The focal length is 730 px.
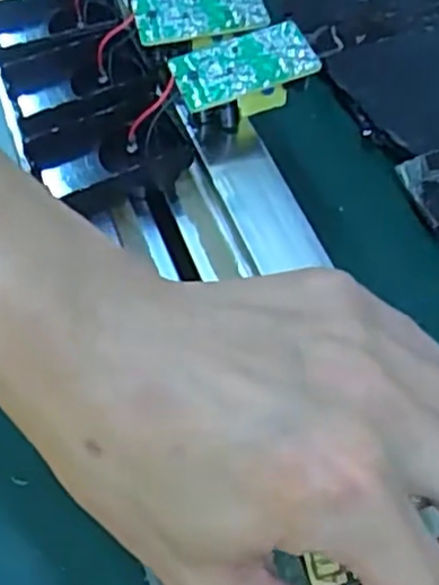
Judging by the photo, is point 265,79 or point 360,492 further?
point 265,79

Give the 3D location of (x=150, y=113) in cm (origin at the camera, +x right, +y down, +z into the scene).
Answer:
(-3.3, -8.5, 34.8)

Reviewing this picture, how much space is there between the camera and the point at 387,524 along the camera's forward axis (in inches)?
6.49

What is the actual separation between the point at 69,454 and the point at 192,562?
1.63 inches

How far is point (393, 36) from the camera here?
475 millimetres

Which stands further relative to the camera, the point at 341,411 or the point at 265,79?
the point at 265,79

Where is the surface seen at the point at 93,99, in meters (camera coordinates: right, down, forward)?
(-0.060, -0.092, 0.349)

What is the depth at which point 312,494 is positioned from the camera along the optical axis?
0.161 metres

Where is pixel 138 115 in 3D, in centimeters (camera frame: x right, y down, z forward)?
(-3.9, -8.4, 34.8)

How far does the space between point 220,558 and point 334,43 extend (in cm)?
37.1

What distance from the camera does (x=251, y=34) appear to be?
1.148 ft

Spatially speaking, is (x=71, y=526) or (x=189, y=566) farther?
(x=71, y=526)

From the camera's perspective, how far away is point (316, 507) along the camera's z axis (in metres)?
0.162

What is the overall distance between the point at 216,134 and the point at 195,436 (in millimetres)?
212

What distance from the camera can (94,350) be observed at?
0.187 metres

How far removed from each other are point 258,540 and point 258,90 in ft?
0.732

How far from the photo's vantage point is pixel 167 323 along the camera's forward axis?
19.5 cm

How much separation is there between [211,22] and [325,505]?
26.9 cm

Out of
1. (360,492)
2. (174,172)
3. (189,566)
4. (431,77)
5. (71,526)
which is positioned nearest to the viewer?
(360,492)

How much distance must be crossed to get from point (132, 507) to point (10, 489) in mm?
165

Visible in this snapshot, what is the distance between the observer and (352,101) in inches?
17.23

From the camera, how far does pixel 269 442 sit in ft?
0.544

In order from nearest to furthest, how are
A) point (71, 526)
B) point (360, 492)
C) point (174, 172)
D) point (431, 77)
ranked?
point (360, 492)
point (71, 526)
point (174, 172)
point (431, 77)
